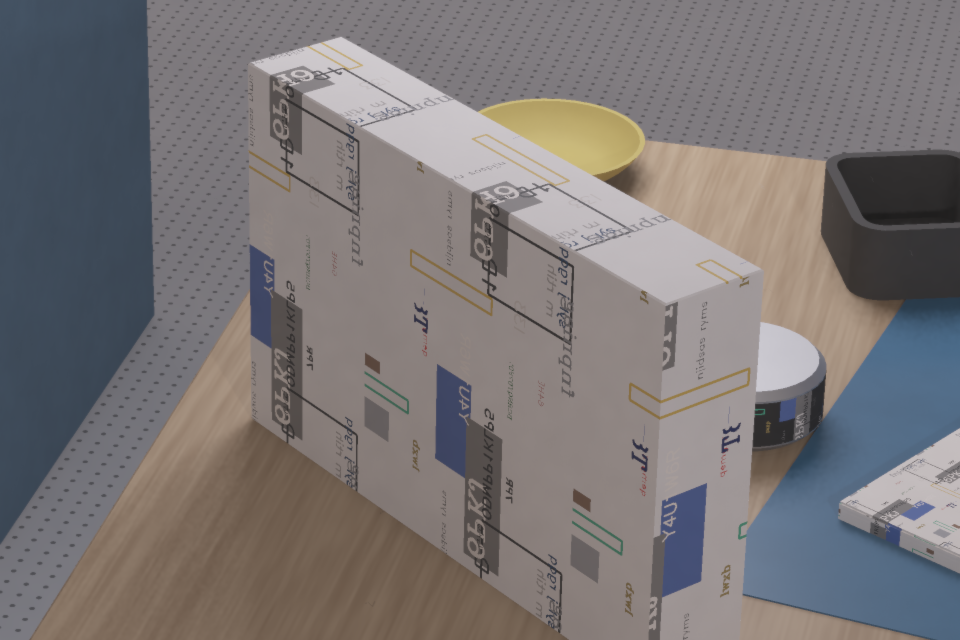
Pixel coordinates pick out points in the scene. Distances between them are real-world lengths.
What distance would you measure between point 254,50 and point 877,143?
812mm

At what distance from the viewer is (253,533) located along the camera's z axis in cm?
173.1

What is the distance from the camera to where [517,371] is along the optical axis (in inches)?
63.97

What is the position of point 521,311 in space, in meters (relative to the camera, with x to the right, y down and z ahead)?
(0.019, -0.004, 1.609)

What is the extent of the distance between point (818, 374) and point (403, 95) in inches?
10.72

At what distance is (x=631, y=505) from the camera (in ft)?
5.192

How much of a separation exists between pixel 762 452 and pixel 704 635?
0.206 m

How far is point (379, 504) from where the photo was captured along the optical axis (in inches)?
69.03

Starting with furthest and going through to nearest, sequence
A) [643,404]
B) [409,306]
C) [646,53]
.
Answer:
1. [646,53]
2. [409,306]
3. [643,404]

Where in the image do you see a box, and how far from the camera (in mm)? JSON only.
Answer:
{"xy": [501, 349], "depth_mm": 1630}

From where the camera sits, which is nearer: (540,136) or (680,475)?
(680,475)

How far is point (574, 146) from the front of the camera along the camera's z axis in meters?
2.121

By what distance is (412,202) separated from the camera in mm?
1655

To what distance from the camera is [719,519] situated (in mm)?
1600

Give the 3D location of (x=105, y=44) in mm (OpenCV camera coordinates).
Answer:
(-379, -279, 3597)

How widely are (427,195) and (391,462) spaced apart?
15.7cm

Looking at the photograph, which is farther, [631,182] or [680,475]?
[631,182]

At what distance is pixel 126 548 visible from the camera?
1.716 m
